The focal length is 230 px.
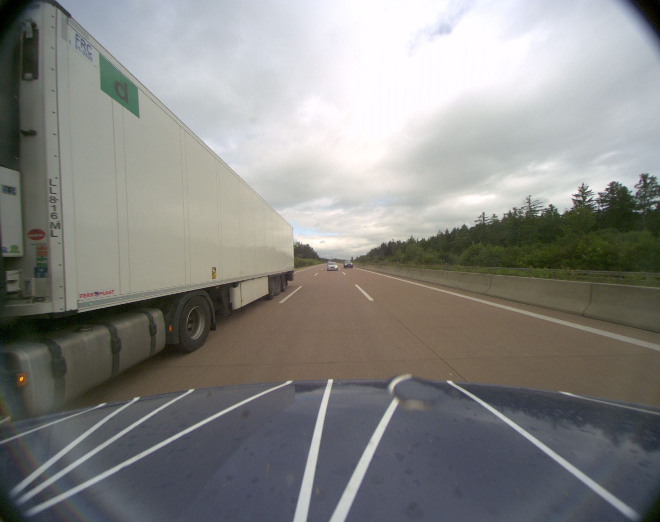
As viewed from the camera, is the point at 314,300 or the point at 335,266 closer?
the point at 314,300

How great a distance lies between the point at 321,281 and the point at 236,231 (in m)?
13.2

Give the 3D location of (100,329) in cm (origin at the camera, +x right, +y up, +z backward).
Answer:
(-328, -94, -330)

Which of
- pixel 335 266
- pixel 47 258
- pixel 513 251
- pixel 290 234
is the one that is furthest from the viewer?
pixel 513 251

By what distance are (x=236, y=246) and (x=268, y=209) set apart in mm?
3591

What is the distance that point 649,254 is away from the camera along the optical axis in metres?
31.5

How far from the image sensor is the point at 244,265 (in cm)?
660

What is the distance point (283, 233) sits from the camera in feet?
40.3

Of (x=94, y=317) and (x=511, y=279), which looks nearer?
(x=94, y=317)

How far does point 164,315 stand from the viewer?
146 inches

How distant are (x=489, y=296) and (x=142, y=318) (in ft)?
34.5

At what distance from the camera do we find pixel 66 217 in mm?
2227

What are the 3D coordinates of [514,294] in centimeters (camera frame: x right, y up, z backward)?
(628, -106, -793)

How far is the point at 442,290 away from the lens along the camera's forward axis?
457 inches

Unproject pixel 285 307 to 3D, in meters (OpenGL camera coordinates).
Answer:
(-1.71, -1.65, -8.71)

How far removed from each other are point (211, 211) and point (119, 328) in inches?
106

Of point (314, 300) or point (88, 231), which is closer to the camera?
point (88, 231)

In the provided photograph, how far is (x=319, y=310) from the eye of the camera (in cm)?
799

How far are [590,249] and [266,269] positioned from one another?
51583 millimetres

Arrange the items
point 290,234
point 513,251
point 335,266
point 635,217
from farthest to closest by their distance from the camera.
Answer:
point 635,217, point 513,251, point 335,266, point 290,234

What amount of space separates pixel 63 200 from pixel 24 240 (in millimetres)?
517

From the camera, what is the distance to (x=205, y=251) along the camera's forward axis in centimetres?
456

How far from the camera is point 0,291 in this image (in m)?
1.77
